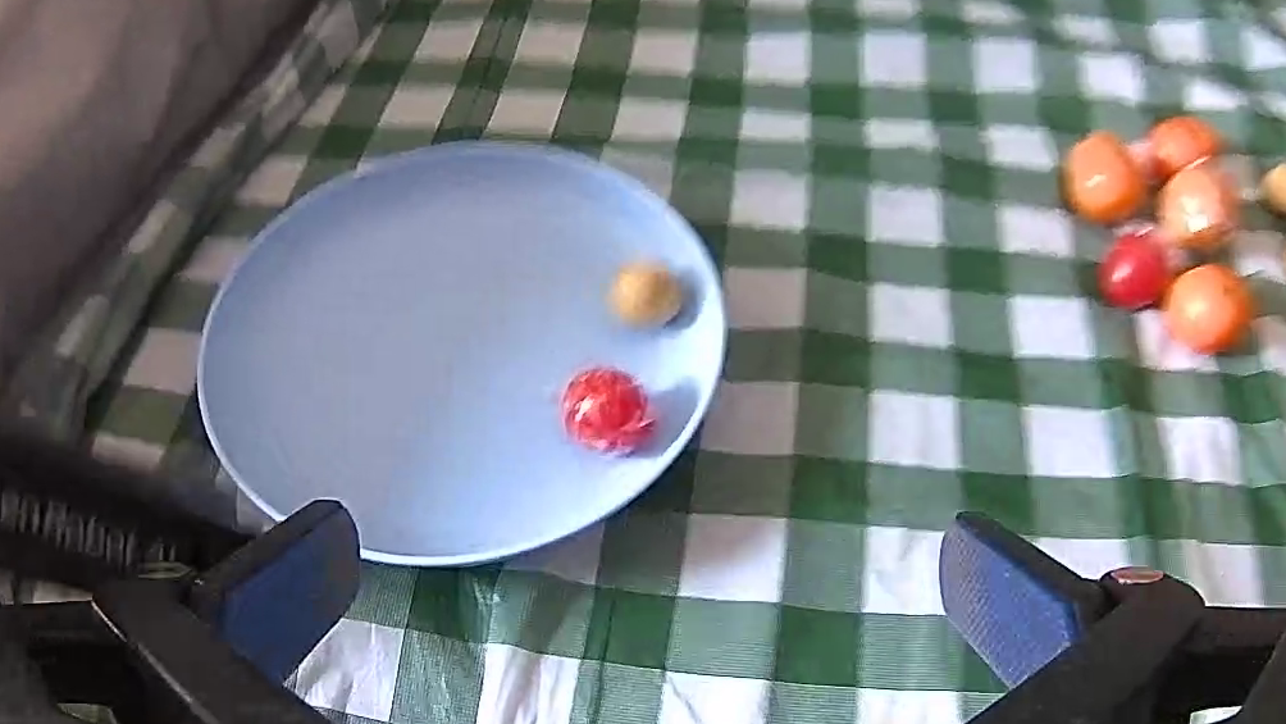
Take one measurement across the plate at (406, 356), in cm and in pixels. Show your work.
Real span ≈ 19.6 cm
Opposite edges: (200, 410), (724, 297)
Span in pixels = sqrt((724 - 200)^2 + (410 - 297)^2) = 536 px
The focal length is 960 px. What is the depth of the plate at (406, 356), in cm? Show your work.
Distance = focal length * real span / span in pixels = 960 * 19.6 / 536 = 35.1 cm
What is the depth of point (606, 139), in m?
0.451
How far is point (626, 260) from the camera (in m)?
0.377
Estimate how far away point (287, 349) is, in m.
0.350
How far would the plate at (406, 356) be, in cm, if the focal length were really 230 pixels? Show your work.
Distance = focal length * real span / span in pixels = 230 * 19.6 / 536 = 8.4 cm
